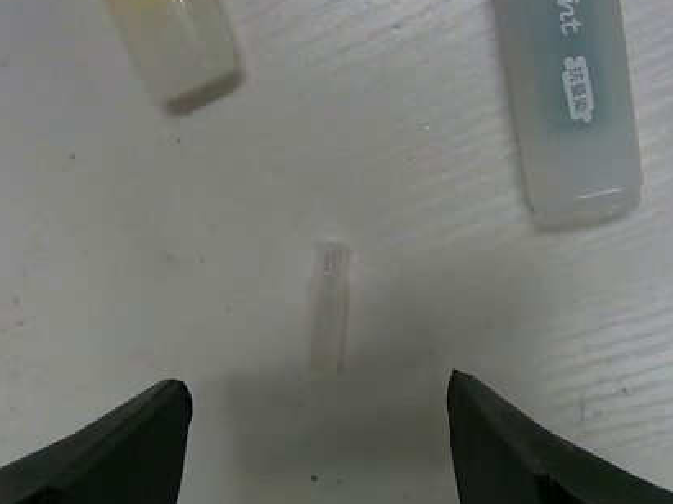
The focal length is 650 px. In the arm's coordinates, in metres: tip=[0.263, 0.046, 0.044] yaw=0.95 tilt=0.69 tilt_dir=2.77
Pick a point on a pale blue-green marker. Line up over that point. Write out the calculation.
Pale blue-green marker: at (567, 58)
Where the gripper would land: (337, 363)
Error right in the image ≈ 0.053 m
Error up in the image ≈ 0.072 m
Image right, in the arm's axes = (cos(yaw), sin(yaw)) = (cos(0.95), sin(0.95)) = (0.582, 0.813)
Image up, in the arm's axes = (-sin(yaw), cos(yaw)) = (-0.813, 0.582)
Move = error right * image right + error up * image up = 0.053 * (0.582, 0.813) + 0.072 * (-0.813, 0.582) = (-0.028, 0.085) m
Goal = tip + move = (0.263, 0.046) + (-0.028, 0.085) = (0.235, 0.131) m
Distance to move = sqrt((-0.028)^2 + 0.085^2) = 0.089 m
Lined up to begin with (within 0.02 m)? 0.089 >= 0.02, so no
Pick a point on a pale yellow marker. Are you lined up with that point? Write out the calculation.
Pale yellow marker: at (154, 0)
Where the gripper would land: (337, 363)
Error right in the image ≈ -0.037 m
Error up in the image ≈ 0.088 m
Image right, in the arm's axes = (cos(yaw), sin(yaw)) = (cos(0.95), sin(0.95)) = (0.582, 0.813)
Image up, in the arm's axes = (-sin(yaw), cos(yaw)) = (-0.813, 0.582)
Move = error right * image right + error up * image up = -0.037 * (0.582, 0.813) + 0.088 * (-0.813, 0.582) = (-0.093, 0.021) m
Goal = tip + move = (0.263, 0.046) + (-0.093, 0.021) = (0.170, 0.067) m
Distance to move = sqrt((-0.093)^2 + 0.021^2) = 0.095 m
Lined up (within 0.02 m)? 0.095 >= 0.02, so no
